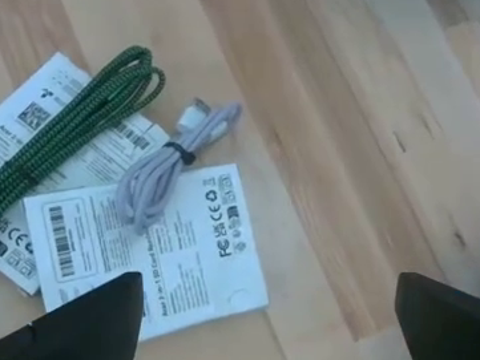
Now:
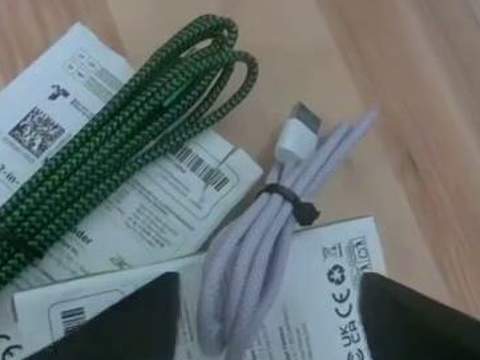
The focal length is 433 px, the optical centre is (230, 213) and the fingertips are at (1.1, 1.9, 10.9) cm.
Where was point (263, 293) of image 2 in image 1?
[159, 198]
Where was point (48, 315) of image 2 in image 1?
[42, 209]
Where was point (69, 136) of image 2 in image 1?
[53, 117]
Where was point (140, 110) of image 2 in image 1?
[93, 102]
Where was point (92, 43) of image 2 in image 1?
[67, 64]
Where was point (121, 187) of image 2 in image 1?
[84, 147]
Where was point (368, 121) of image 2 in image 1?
[234, 105]
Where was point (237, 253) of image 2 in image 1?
[145, 176]
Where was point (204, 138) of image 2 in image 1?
[134, 119]
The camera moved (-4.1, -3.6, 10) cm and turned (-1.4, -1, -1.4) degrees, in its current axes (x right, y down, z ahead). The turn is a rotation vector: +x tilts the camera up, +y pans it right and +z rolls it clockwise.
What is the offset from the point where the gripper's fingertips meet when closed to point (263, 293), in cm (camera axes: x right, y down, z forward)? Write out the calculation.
Match in image 1: (159, 198)
Lens distortion: small
With the camera's turn undone = (159, 198) rotated by (1.4, 1, 1.4) degrees = (167, 186)
Parallax in y = 186 − 293 = -107 px
Pixels from centre = 186 − 213 = -27 px
Depth = (focal length × move down − pixels from centre × move ahead) / parallax = (433 × (-3.6) − (-27) × 10) / (-107) = (-1558.8 − (-270)) / (-107) = -1288.8 / (-107) = 12.0 cm
Right of the camera = (x − centre x) × depth / focal length = (263 − 230) × 12.0 / 433 = 0.9 cm
Down from the camera = (y − centre y) × depth / focal length = (293 − 213) × 12.0 / 433 = 2.2 cm
From the fingertips = (right, down, depth) − fingertips = (0.9, 2.2, 12.0) − (1.1, 1.9, 10.9) = (-0.2, 0.3, 1.1) cm
Between the fingers? maybe
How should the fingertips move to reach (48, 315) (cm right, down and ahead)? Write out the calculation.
Match in image 1: (42, 209)
Lens distortion: small
With the camera's turn undone = (42, 209) rotated by (1.4, 1, 1.4) degrees = (51, 194)
Parallax in y = 194 − 315 = -121 px
Pixels from centre = 194 − 213 = -19 px
Depth = (focal length × move down − pixels from centre × move ahead) / parallax = (433 × (-3.6) − (-19) × 10) / (-121) = (-1558.8 − (-190)) / (-121) = -1368.8 / (-121) = 11.3 cm
Right of the camera = (x − centre x) × depth / focal length = (48 − 230) × 11.3 / 433 = -4.7 cm
Down from the camera = (y − centre y) × depth / focal length = (315 − 213) × 11.3 / 433 = 2.7 cm
From the fingertips = (right, down, depth) − fingertips = (-4.7, 2.7, 11.3) − (1.1, 1.9, 10.9) = (-5.8, 0.8, 0.4) cm
Between the fingers? no
